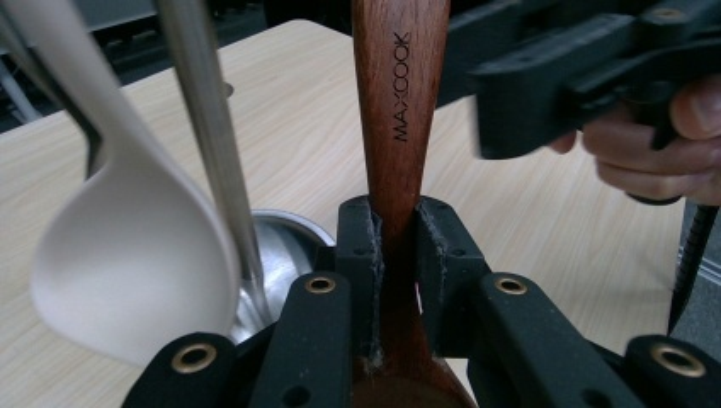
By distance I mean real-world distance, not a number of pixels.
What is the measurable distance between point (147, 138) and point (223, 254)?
49 mm

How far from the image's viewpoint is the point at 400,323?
9.9cm

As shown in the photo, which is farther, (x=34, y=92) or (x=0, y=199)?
(x=34, y=92)

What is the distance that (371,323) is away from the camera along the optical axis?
0.265 feet

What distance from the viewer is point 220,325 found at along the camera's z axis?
0.474ft

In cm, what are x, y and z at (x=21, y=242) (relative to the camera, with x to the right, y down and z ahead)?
(-27.3, 3.0, 29.4)

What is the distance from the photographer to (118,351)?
141mm

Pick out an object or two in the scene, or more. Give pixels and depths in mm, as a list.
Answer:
- dark wooden spoon (400,128): 90 mm

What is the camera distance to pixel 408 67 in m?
0.085

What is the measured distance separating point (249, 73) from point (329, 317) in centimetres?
49.5

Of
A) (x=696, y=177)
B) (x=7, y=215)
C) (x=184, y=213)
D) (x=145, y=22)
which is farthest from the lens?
(x=145, y=22)

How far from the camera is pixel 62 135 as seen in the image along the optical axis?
0.382m

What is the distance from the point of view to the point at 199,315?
14.7cm

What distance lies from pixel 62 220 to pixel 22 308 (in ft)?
0.597

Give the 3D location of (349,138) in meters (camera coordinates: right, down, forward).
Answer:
(-0.013, -0.075, 0.419)

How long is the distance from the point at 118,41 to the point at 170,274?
2.208 m

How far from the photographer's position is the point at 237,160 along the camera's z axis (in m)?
0.193

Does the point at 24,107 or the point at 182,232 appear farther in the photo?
the point at 24,107
